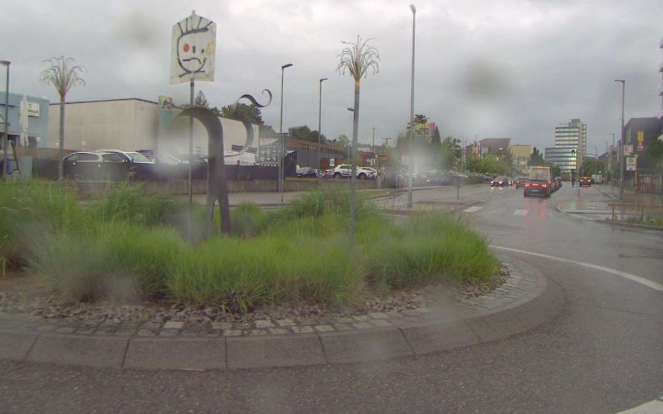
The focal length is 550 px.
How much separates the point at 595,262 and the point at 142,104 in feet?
146

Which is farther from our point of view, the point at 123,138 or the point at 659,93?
the point at 123,138

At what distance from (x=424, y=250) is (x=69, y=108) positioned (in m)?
51.4

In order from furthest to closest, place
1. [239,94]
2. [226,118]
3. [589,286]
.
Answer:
[226,118]
[239,94]
[589,286]

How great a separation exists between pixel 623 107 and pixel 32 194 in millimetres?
19734

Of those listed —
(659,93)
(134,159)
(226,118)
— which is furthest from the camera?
(226,118)

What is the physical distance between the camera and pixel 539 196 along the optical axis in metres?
46.9

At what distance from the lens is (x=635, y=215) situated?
2101 centimetres

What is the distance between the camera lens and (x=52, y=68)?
7.64 meters

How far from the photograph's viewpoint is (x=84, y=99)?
48920mm

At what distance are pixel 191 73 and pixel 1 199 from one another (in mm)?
3945

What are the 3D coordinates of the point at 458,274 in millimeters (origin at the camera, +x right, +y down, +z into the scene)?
(1431, 741, 6712)

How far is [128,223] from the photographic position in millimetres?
7784

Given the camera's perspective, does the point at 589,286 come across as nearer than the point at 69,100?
Yes

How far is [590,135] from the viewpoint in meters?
20.9

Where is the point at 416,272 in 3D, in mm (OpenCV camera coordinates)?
(933, 705, 6529)

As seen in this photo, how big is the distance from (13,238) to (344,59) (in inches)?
187

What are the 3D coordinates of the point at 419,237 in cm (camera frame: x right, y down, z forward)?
(109, 37, 729)

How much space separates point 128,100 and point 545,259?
43.8m

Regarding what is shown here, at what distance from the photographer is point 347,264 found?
5.63m

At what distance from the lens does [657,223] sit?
64.9ft

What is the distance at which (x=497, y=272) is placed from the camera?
23.9ft

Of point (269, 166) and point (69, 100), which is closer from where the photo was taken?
point (269, 166)
